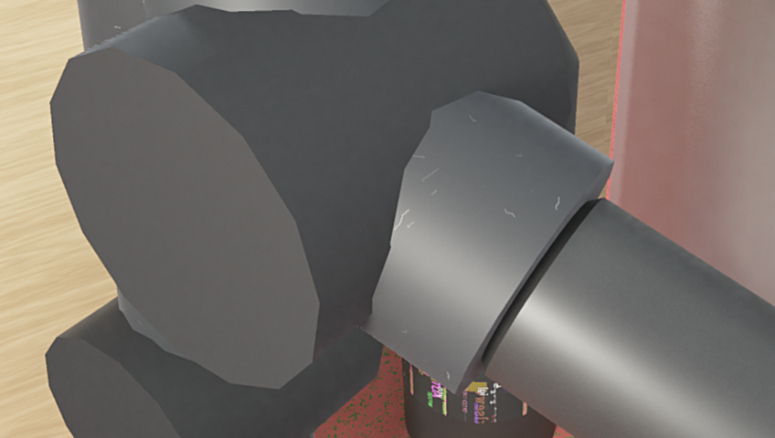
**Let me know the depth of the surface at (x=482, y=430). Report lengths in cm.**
63.1 cm

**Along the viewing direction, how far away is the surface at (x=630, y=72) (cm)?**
131.9 cm

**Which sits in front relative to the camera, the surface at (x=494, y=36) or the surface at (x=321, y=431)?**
the surface at (x=494, y=36)

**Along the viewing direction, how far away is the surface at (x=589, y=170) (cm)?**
28.4 cm

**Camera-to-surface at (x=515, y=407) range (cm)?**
62.5 cm

